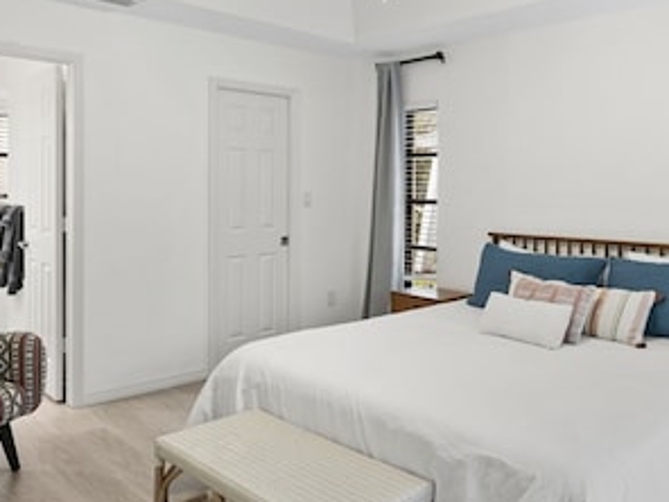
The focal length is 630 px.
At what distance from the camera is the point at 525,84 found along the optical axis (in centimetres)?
419

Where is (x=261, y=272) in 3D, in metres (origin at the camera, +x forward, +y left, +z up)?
(5.15, 0.51, -0.15)

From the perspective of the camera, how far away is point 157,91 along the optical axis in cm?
452

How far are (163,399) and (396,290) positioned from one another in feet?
5.76

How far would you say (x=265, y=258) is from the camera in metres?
5.16

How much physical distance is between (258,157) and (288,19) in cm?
109

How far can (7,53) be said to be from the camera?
13.1 feet

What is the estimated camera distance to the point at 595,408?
2.07m

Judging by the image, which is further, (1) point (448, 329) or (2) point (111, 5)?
(2) point (111, 5)

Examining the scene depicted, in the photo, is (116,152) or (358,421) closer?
(358,421)

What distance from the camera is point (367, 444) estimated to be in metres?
2.29

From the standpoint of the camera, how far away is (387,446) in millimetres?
2206

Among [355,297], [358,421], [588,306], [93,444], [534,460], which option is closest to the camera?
[534,460]

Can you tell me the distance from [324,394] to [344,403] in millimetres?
123

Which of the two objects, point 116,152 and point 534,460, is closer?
point 534,460

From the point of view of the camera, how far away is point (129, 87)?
14.5 ft

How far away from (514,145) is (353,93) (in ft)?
5.56

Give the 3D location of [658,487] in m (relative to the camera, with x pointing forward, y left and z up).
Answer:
(1.76, -0.96, -0.70)

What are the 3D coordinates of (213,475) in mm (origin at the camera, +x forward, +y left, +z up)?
(2224, 356, -711)

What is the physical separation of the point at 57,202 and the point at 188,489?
2133 millimetres

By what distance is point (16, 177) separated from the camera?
5.54m

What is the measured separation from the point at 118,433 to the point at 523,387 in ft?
8.19

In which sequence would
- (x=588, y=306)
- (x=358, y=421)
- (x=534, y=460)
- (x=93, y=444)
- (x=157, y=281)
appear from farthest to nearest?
(x=157, y=281) > (x=93, y=444) > (x=588, y=306) > (x=358, y=421) > (x=534, y=460)
